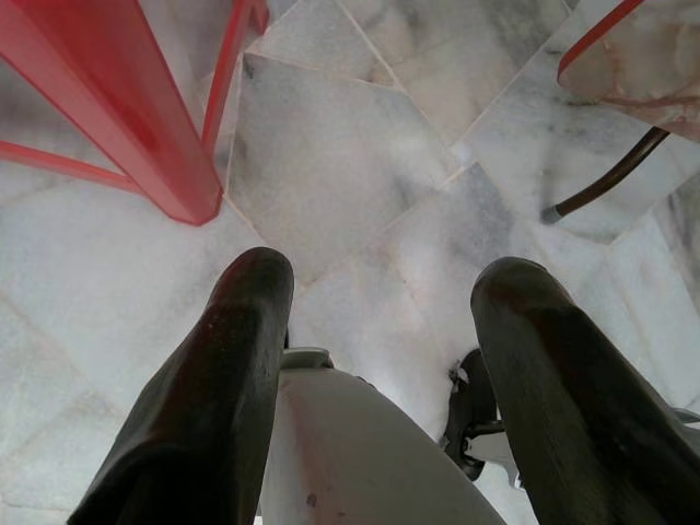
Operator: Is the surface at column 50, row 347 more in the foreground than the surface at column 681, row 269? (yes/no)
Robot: yes
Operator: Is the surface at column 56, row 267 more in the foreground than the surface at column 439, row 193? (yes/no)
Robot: yes
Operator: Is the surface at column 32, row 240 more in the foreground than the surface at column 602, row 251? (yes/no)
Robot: yes
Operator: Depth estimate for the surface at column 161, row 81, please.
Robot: approx. 13.4 inches
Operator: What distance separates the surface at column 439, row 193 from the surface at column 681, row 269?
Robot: approx. 18.1 inches
